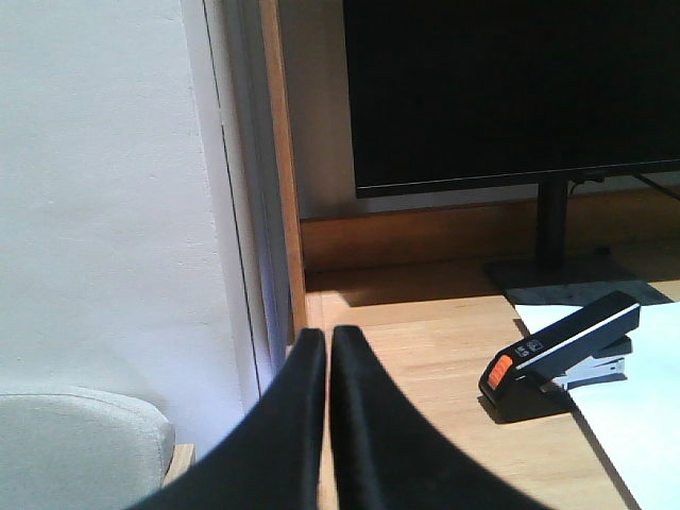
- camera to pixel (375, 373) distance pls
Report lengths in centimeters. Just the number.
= 9.3
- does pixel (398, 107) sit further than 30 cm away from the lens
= yes
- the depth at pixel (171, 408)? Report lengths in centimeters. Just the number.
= 59.2
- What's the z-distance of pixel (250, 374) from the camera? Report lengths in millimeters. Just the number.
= 646
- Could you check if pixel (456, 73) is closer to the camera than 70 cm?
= yes
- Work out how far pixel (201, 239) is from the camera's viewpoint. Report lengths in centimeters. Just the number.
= 52.8
